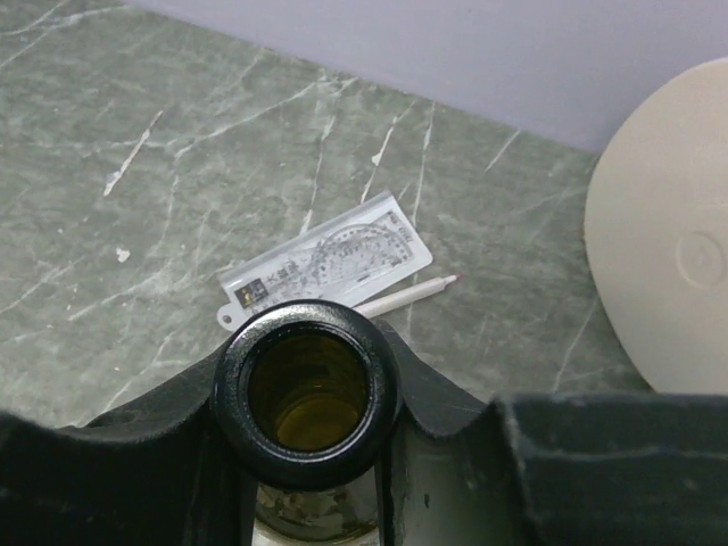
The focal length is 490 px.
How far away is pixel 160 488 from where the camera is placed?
0.06m

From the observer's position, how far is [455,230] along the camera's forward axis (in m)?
0.47

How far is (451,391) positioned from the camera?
0.09m

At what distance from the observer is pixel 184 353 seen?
0.40 metres

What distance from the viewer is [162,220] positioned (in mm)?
442

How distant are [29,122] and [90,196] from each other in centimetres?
11.1

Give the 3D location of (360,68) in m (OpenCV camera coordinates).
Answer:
(-0.005, -0.213, 0.513)

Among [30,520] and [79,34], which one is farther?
[79,34]

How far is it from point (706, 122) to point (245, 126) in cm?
37.7

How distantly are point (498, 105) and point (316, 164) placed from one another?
19.2cm

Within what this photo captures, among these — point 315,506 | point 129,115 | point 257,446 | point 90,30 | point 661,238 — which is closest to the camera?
point 257,446

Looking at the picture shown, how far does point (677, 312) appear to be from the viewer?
13.82 inches

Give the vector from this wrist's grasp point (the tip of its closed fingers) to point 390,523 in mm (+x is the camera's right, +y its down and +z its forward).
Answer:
(18, 34, -46)

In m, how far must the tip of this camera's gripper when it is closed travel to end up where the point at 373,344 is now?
0.07

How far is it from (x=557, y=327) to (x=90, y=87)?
1.675 feet

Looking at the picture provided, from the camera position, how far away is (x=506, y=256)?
0.46m

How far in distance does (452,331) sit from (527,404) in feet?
1.31

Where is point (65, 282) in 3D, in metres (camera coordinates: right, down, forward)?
(-0.259, 0.008, 0.413)

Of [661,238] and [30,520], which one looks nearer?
[30,520]

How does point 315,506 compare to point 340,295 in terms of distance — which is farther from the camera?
point 340,295

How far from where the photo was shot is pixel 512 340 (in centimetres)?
43.1

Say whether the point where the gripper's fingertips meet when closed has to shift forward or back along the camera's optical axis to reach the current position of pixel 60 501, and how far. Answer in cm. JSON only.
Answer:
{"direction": "back", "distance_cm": 10.5}

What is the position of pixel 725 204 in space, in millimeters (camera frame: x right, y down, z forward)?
(211, -40, 296)

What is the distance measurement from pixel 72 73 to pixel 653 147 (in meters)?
0.53

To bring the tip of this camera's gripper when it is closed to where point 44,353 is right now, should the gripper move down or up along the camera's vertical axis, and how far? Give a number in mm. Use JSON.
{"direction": "down", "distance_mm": 48}

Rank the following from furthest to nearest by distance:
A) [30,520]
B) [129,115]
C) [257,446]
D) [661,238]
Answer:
[129,115] > [661,238] > [257,446] > [30,520]

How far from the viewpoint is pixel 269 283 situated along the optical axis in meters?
0.42
